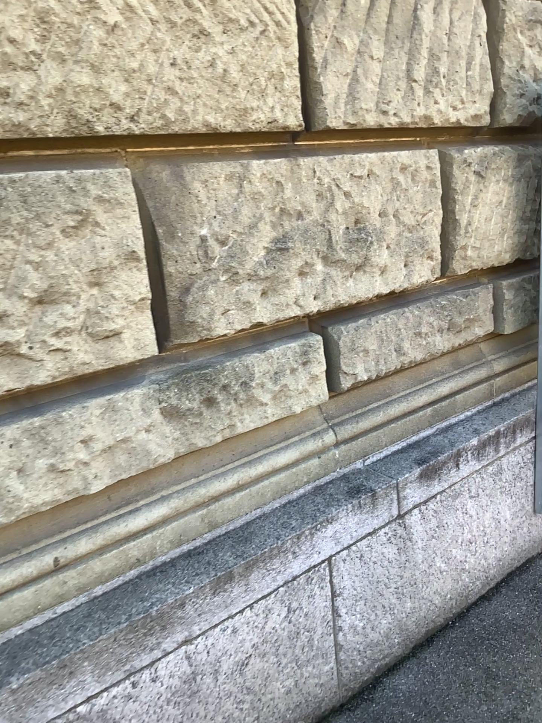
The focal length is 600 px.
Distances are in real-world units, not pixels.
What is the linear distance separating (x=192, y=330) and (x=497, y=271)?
1427 mm

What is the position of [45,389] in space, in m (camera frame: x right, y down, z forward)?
(-0.51, 0.08, 1.37)

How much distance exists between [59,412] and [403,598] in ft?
4.43

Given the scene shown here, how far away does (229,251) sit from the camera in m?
1.55

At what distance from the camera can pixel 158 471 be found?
1.58 meters

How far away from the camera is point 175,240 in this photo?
1.48 metres

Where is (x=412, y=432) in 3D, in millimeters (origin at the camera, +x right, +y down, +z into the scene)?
(510, 282, 2146)

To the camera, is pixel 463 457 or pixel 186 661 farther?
pixel 463 457

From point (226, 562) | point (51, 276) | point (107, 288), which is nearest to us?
point (51, 276)

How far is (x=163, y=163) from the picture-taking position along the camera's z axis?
57.5 inches

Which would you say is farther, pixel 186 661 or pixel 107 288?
pixel 186 661

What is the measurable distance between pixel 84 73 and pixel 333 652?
1.71 meters

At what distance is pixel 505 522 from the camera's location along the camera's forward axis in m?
2.39

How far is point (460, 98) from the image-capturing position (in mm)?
2021

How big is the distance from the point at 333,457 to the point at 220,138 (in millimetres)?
1019

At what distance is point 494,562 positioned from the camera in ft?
7.81

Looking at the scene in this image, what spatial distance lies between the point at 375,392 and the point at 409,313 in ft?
0.96

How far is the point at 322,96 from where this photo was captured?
5.46ft

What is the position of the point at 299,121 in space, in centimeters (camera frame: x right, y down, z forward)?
(8, -63, 162)

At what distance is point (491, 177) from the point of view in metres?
2.19

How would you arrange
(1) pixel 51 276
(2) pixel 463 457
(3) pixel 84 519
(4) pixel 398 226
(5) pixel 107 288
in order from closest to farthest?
(1) pixel 51 276 < (5) pixel 107 288 < (3) pixel 84 519 < (4) pixel 398 226 < (2) pixel 463 457

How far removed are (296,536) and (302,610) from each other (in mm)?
230

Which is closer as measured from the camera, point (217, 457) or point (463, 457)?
point (217, 457)
